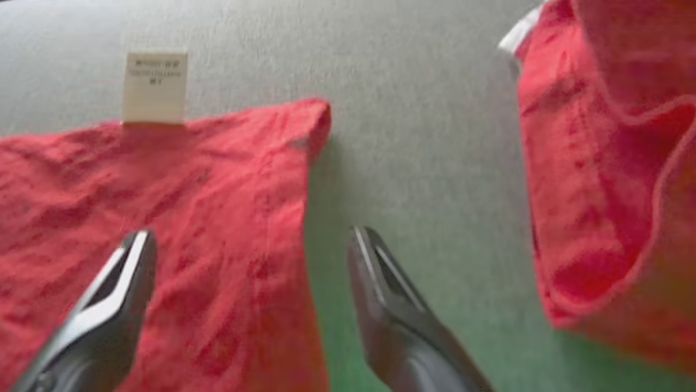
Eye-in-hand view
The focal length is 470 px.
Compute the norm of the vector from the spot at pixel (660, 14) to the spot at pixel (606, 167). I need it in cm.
Approx. 4.9 centimeters

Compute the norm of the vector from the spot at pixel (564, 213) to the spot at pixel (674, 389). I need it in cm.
Approx. 5.1 centimeters

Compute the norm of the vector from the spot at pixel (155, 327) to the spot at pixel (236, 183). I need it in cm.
Approx. 5.2 centimeters

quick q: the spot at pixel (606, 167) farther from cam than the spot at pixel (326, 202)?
No

